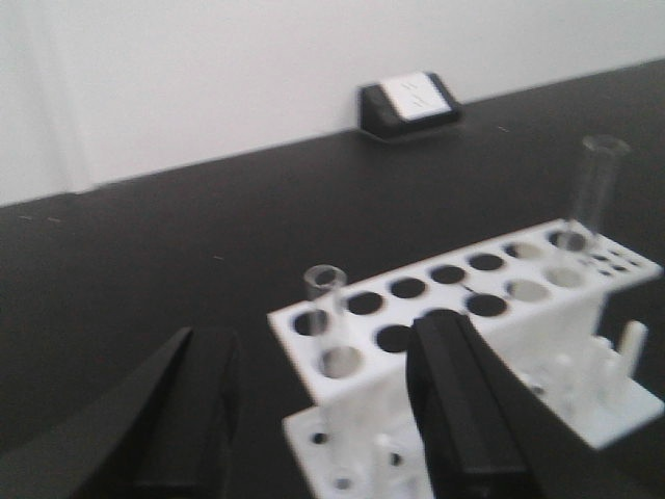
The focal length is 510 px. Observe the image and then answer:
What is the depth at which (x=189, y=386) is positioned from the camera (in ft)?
0.310

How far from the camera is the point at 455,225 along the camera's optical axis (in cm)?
55.5

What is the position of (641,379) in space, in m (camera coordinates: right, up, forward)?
(0.218, -0.104, 0.352)

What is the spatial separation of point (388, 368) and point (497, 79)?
84.1 cm

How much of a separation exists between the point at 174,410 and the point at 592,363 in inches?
11.38

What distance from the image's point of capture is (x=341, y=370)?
9.76 inches

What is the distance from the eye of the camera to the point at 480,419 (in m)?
0.082

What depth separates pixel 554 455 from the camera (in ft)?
0.237

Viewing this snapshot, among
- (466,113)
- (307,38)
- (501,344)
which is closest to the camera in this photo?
(501,344)

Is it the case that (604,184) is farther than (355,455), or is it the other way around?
(355,455)

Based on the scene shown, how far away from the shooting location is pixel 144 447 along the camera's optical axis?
80mm

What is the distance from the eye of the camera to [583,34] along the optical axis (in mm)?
1000

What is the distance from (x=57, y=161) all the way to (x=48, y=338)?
33.1cm

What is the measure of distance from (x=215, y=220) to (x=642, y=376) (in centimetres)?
43.6

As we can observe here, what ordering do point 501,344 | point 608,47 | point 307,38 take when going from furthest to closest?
point 608,47 → point 307,38 → point 501,344

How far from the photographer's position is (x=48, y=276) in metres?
0.518

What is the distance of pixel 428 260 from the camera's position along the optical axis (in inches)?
19.64

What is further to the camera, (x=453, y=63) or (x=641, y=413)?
(x=453, y=63)

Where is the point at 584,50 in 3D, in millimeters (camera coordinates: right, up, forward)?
(518, 351, 1020)

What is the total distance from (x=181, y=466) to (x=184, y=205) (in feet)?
1.932

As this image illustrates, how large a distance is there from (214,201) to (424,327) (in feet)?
1.842

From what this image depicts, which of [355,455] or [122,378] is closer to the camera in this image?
[355,455]

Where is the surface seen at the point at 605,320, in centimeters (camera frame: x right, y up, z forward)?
(22.3, -7.3, 40.7)
